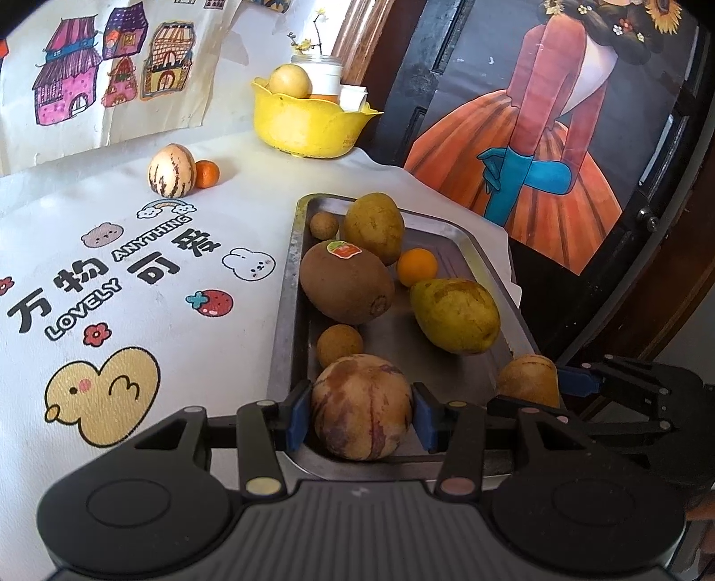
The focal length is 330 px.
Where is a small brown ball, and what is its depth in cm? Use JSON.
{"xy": [340, 344], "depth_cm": 17.9}
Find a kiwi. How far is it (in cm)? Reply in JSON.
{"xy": [346, 284], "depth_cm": 19.6}
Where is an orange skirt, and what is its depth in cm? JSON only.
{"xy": [536, 148], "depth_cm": 66.3}
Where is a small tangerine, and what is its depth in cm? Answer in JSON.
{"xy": [207, 173], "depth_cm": 29.5}
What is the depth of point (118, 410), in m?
0.12
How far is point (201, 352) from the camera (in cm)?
16.9
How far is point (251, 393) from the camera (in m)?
0.16
